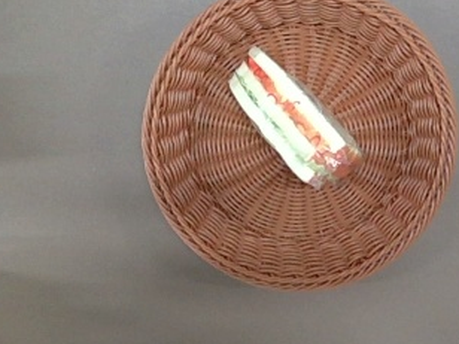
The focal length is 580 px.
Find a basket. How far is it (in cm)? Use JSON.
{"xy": [185, 170], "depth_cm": 57.2}
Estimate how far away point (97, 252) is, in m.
0.61
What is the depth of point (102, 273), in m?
0.62
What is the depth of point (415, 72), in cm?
54.0
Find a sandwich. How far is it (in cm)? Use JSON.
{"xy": [292, 118], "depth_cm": 48.4}
